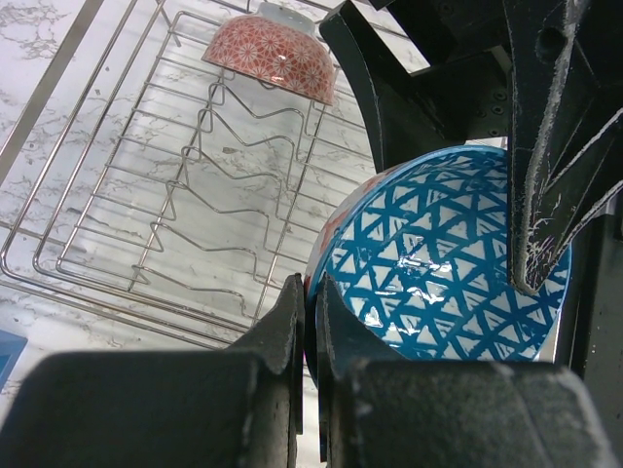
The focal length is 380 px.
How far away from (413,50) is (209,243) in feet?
1.060

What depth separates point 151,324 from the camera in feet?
1.112

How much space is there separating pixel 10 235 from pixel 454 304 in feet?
1.225

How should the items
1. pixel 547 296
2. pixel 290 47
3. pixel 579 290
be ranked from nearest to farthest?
pixel 547 296, pixel 290 47, pixel 579 290

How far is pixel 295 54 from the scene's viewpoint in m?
0.281

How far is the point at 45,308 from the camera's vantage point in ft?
1.079

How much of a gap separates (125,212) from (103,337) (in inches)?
4.51

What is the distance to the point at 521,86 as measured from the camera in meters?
0.123

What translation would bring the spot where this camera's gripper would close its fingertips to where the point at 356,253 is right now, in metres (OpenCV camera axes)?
(0.020, -0.011, 0.024)

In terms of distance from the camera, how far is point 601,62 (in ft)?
0.427

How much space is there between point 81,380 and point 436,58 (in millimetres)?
201

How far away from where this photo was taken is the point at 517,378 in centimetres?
3.3

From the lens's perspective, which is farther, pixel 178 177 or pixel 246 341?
pixel 178 177

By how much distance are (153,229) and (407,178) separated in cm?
27.3

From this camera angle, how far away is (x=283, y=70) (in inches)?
10.99

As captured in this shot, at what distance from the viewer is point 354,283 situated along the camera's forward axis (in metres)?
0.175

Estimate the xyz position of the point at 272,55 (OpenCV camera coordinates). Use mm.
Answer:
(-33, -131, 276)

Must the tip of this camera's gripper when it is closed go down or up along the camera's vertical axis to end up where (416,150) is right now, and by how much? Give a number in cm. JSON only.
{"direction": "up", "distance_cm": 6.2}

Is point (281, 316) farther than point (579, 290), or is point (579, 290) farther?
point (579, 290)

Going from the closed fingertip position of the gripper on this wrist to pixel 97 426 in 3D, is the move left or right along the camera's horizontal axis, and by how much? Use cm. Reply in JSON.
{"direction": "left", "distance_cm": 1.6}

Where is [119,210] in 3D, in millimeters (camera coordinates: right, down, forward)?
(-186, -24, 357)

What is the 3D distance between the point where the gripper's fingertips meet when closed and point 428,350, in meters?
0.074

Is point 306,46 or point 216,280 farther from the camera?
point 216,280

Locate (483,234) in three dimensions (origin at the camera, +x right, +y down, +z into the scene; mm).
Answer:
(78, 0, 179)

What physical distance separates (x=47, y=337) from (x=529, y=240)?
1.217ft

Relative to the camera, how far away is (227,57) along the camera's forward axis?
280 mm

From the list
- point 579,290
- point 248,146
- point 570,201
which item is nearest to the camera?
point 570,201
